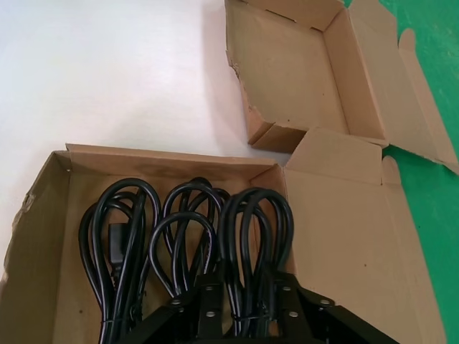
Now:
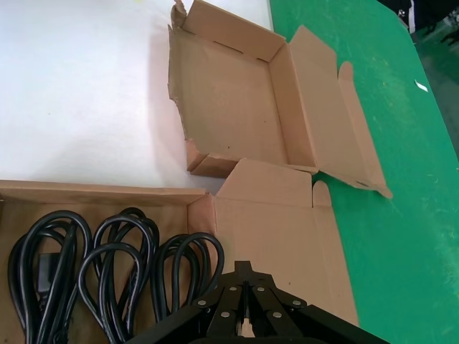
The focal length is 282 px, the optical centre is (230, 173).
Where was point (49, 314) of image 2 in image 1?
[123, 286]
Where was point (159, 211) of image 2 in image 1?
[222, 184]
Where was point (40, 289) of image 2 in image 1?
[113, 260]
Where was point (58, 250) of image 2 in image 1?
[126, 220]
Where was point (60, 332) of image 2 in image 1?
[135, 304]
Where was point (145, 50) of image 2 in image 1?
[198, 19]
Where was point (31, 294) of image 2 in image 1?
[103, 265]
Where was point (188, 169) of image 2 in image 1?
[250, 142]
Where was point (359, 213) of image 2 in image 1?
[431, 193]
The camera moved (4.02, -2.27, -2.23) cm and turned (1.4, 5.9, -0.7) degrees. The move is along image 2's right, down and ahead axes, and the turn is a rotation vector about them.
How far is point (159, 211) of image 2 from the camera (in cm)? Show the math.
In image 1: (222, 184)
Lens distortion: small
Without the rotation = (222, 184) rotated by (-1.4, -5.9, 0.7) degrees = (193, 191)
Shift in x = 193 - 159 = 34 px
Pixels from centre = 193 - 230 = -37 px
Depth = (focal length * move right - pixels from centre * move ahead) / shift = (282 * 4.02 - (-37) * (-2.23)) / 34 = (1133.64 - 82.51) / 34 = 1051.13 / 34 = 30.9 cm
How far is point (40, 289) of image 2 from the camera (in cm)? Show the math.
In image 1: (113, 260)
Lens distortion: small
Without the rotation = (113, 260) rotated by (-1.4, -5.9, 0.7) degrees = (75, 271)
Shift in x = 75 - 40 = 35 px
Pixels from centre = 75 - 230 = -155 px
Depth = (focal length * move right - pixels from centre * move ahead) / shift = (282 * 4.02 - (-155) * (-2.23)) / 35 = (1133.64 - 345.65) / 35 = 787.99 / 35 = 22.5 cm
